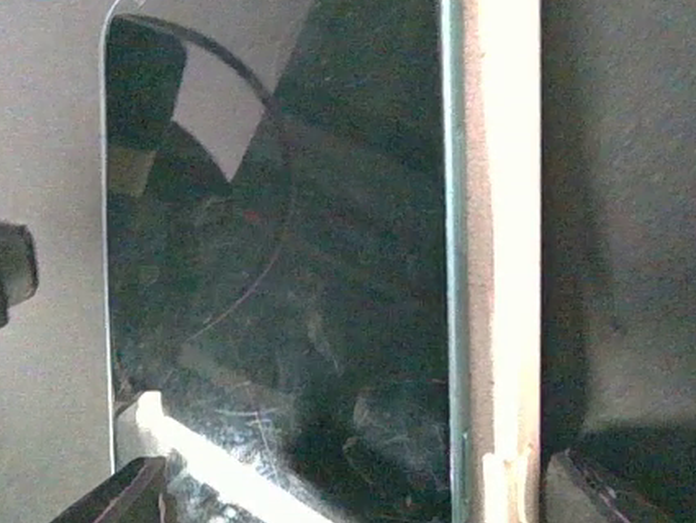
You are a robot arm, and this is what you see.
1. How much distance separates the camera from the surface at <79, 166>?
0.171 meters, roughly.
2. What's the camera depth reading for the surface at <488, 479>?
0.094 meters, roughly.
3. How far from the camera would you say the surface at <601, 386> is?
The depth is 0.093 meters.
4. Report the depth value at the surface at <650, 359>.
It's 0.089 meters away.
